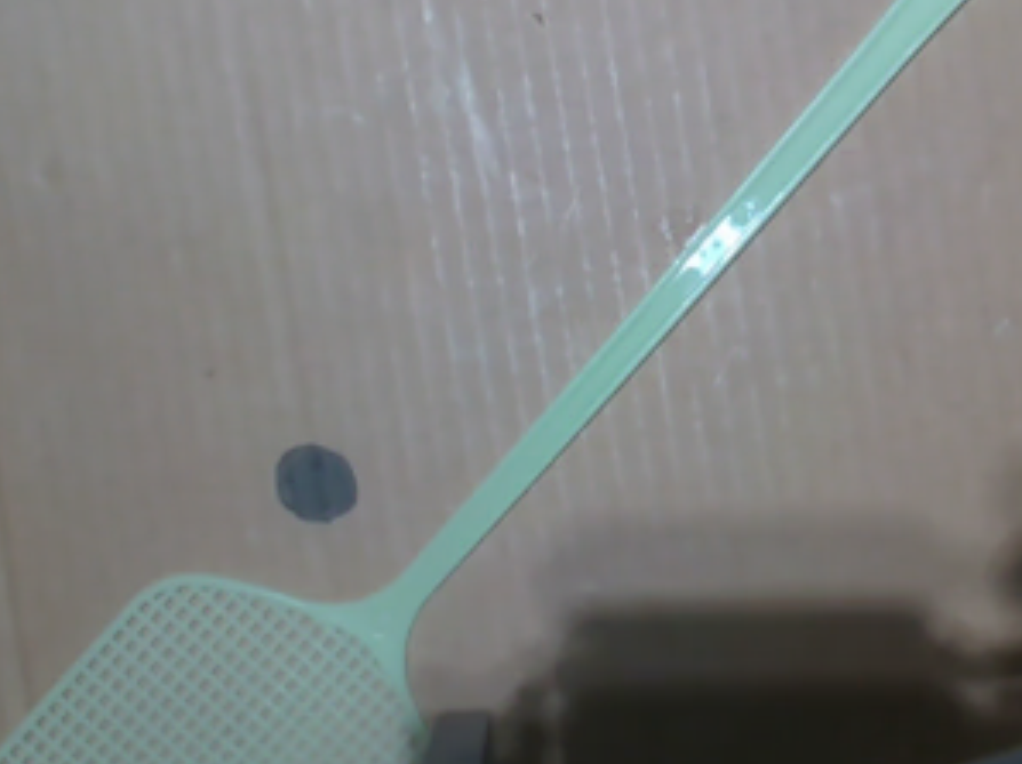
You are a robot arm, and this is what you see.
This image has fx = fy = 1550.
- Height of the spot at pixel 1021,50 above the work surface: 0 cm
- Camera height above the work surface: 42 cm
